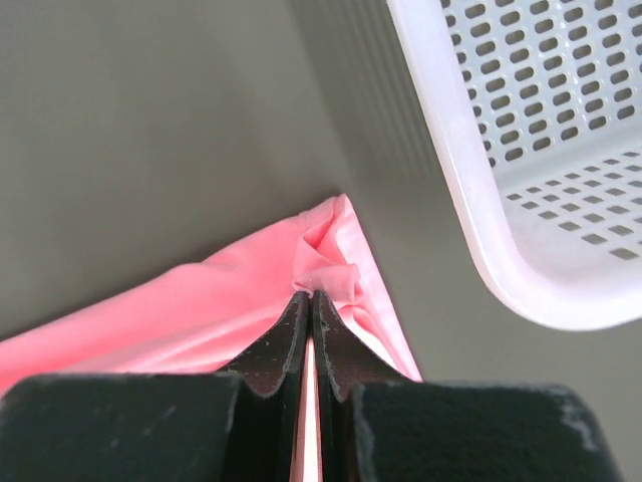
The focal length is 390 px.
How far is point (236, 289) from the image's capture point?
0.222 metres

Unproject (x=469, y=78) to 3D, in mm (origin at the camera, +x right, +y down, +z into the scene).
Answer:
(78, -87, 204)

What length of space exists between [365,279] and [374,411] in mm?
189

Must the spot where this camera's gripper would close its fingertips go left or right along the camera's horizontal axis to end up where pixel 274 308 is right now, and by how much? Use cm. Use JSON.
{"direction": "left", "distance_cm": 2.2}

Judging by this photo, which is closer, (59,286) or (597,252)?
(597,252)

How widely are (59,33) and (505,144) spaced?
24.5cm

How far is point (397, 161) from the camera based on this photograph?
218 millimetres

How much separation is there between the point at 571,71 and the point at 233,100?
0.590 ft

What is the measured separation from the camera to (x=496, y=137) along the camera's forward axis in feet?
0.685

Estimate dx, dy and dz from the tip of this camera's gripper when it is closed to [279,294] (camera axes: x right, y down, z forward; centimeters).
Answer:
(-1.9, 0.8, 7.0)

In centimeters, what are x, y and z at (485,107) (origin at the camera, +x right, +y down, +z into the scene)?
(8.7, -7.2, 20.6)

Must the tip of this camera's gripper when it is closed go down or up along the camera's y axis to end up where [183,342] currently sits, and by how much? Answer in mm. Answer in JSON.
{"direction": "down", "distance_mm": 34}

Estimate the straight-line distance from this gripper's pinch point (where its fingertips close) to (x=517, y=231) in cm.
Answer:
9.3

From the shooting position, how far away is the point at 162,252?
0.743 feet

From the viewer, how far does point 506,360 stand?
0.787 ft

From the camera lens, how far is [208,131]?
0.215 m

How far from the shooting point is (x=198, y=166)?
218 mm

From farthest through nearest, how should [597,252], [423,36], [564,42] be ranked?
[564,42] > [597,252] > [423,36]

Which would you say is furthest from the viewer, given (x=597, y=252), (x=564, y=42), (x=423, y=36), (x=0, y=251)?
(x=0, y=251)

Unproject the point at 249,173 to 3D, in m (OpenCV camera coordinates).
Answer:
(-0.040, -0.040, 0.219)

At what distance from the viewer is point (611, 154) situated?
0.201 meters

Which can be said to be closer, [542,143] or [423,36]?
[423,36]

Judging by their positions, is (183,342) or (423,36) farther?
(183,342)

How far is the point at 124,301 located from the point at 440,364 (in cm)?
19.2

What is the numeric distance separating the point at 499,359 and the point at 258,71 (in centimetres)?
21.9

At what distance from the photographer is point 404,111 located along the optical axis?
0.213 meters

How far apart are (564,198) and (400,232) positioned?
8.2cm
